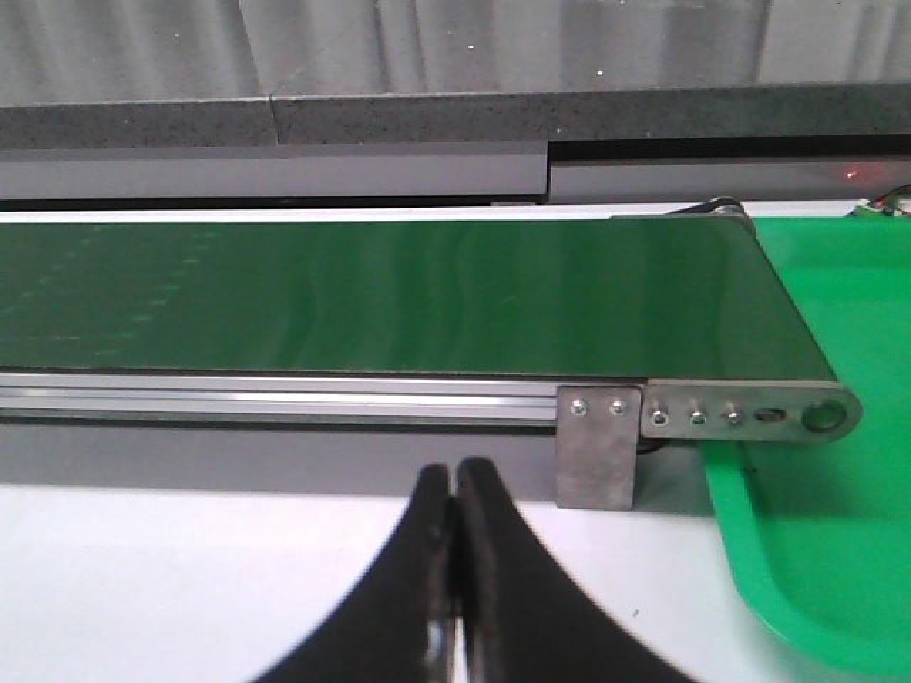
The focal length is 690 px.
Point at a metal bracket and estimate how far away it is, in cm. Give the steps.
Pixel: (595, 416)
Endpoints: (557, 448), (635, 448)
Apparent span = 635 - 557 = 78 px
Physical span ≈ 3.2 cm
Depth = focal length * physical span / apparent span = 690 * 3.2 / 78 = 28.3 cm
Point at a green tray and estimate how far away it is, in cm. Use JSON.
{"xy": [814, 518], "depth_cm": 29.9}
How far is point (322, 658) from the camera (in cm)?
6.5
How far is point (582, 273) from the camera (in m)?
0.354
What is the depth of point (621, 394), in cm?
28.0
